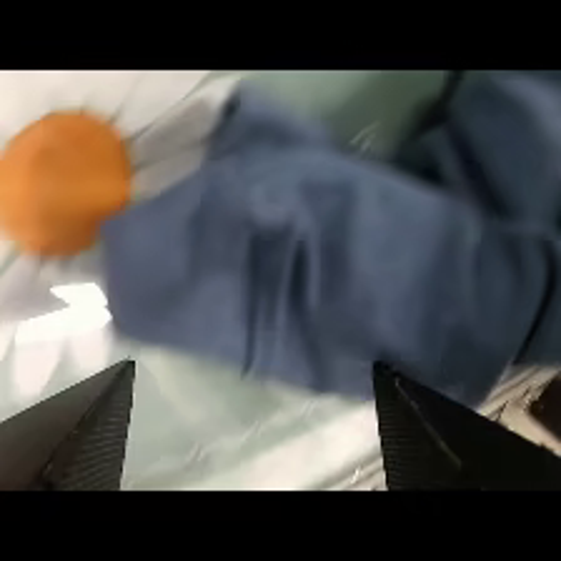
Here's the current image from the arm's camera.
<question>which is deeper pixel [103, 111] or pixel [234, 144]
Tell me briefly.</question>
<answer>Probably pixel [234, 144].</answer>
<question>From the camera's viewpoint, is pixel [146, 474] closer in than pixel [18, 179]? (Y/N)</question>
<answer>N</answer>
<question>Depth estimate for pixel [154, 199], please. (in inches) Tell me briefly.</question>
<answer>Maybe 6.6 in.</answer>
